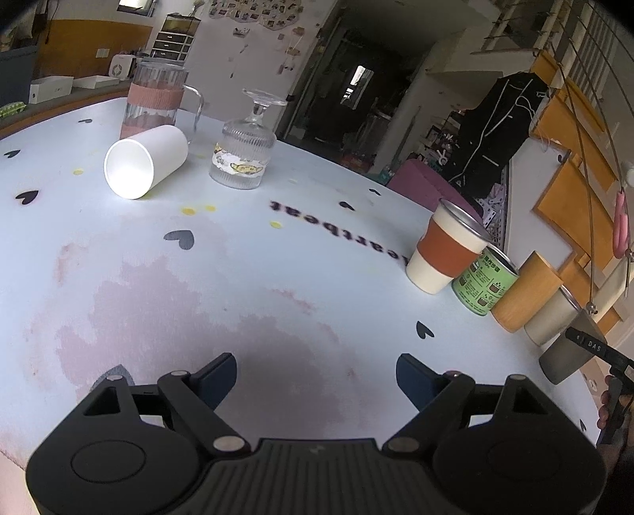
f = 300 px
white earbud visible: No.
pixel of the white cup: (x=144, y=160)
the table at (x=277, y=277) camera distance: 25.3 centimeters.
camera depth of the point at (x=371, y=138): 321.5 centimeters.
